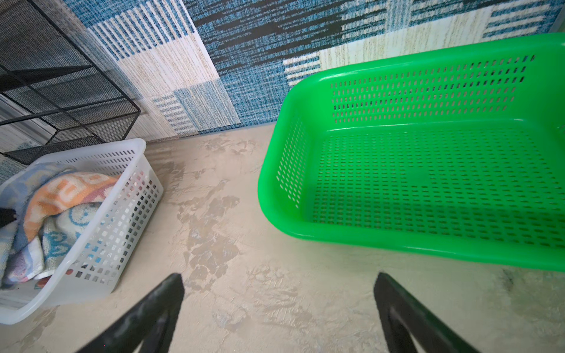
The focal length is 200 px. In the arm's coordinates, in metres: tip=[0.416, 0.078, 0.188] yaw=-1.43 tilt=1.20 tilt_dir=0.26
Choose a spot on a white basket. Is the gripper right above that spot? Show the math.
White basket: pixel (97, 258)
Going straight down, the gripper lands at: (323, 327)
Offset right in the picture ≈ -0.300 m
Offset up in the picture ≈ 0.080 m
Picture right, in the arm's axes = (cos(yaw), sin(yaw)) = (cos(-1.43), sin(-1.43)) = (0.140, -0.990)
Picture up, in the arm's axes = (-sin(yaw), cos(yaw)) = (0.990, 0.140)
Move = offset right × picture right + offset up × picture up = -0.300 × (0.140, -0.990) + 0.080 × (0.990, 0.140) = (0.037, 0.308) m
New position = tip + move = (0.416, 0.078) + (0.037, 0.308) = (0.453, 0.386) m
Length of the move = √(0.037² + 0.308²) = 0.310 m
Lined up (within 0.02 m)? 0.310 ≥ 0.02, so no
